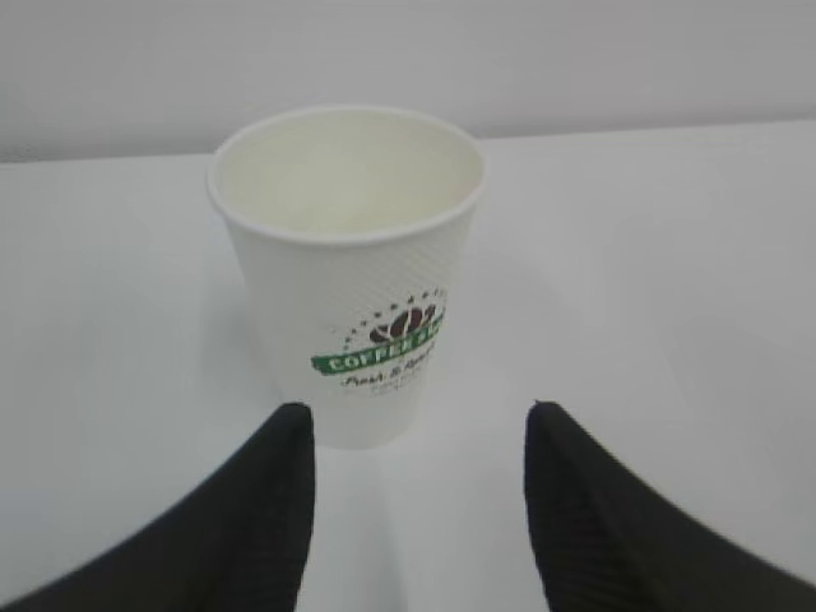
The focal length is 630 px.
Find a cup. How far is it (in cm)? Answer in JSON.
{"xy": [346, 268], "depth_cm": 18.1}
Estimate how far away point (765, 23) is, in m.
0.495
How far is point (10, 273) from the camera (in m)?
0.337
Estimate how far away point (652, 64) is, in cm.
50.0
